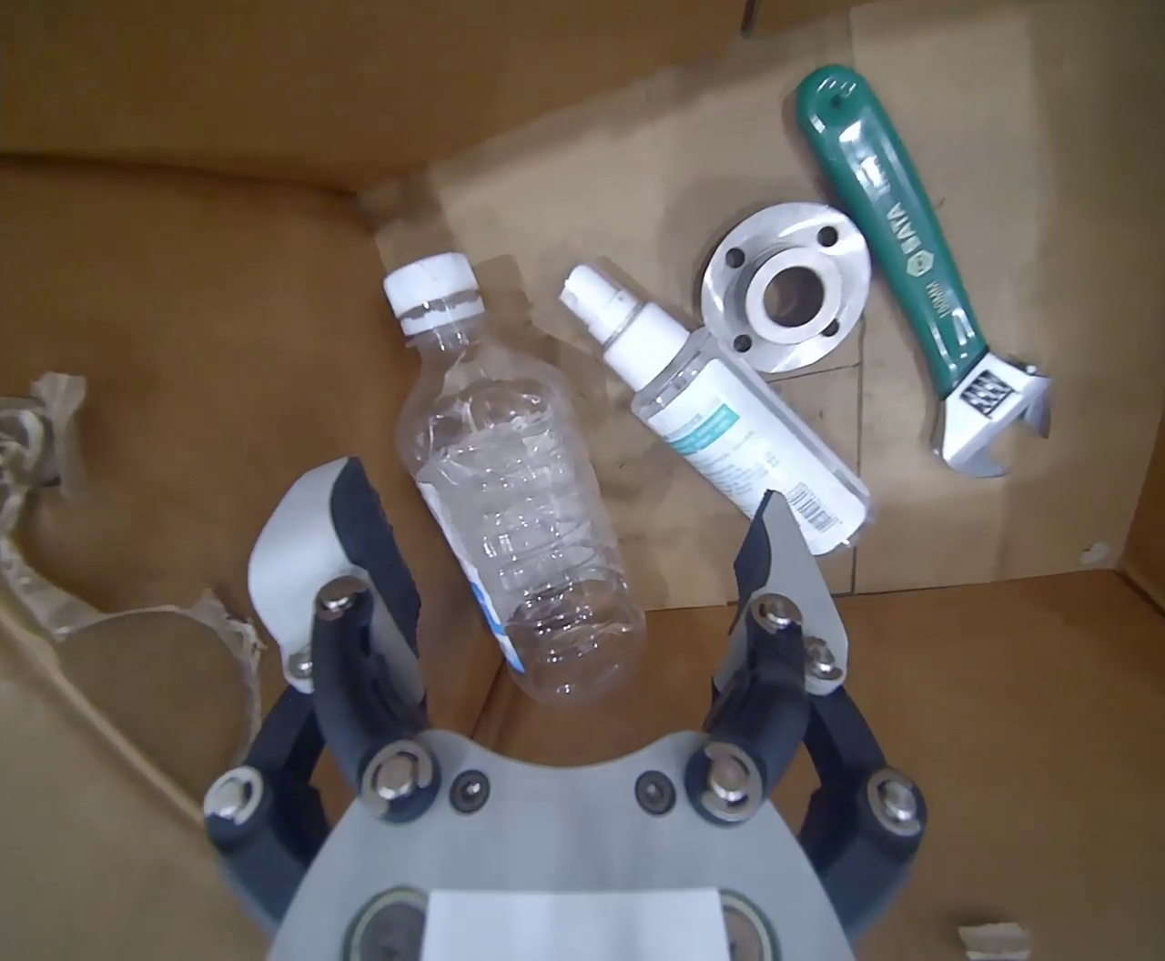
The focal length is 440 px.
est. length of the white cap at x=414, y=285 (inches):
1.2
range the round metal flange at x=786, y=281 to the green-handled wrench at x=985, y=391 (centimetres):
8.2
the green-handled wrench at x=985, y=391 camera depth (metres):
0.148
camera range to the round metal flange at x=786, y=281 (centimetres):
15.0
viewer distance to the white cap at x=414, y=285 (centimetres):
13.9
